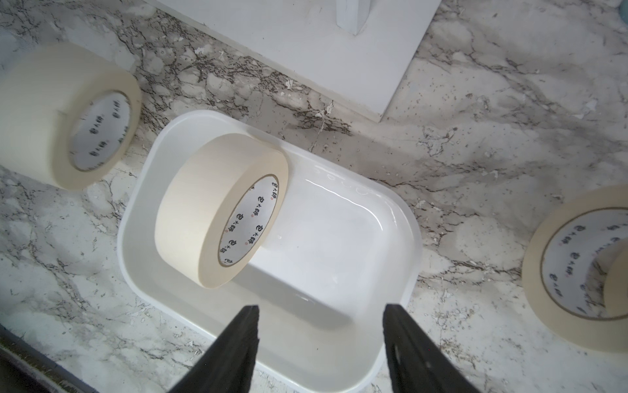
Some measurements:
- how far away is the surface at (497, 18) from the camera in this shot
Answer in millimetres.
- Around 234 mm.
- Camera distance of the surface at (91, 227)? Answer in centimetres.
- It's roughly 26.6 cm from the lens.
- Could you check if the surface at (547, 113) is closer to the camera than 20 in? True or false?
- True.
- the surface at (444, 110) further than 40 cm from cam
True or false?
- False.
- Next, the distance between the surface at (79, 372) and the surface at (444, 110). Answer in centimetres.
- Roughly 50.2 cm.
